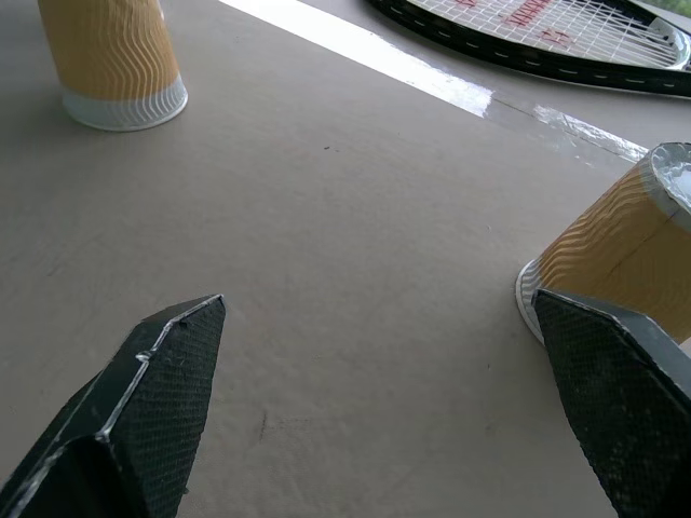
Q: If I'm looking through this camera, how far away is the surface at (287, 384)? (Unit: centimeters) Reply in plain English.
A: The z-distance from the camera to the surface at (287, 384) is 16.8 centimetres.
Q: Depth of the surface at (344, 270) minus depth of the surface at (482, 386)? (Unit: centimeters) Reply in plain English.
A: The difference in camera distance, the surface at (344, 270) minus the surface at (482, 386), is 3.0 centimetres.
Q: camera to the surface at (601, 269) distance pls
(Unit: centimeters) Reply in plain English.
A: Relative to the camera, the surface at (601, 269) sits at a depth of 16.6 centimetres.
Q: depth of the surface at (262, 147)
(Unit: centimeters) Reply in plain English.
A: The surface at (262, 147) has a depth from the camera of 25.9 centimetres.
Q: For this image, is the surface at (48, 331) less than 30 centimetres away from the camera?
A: Yes
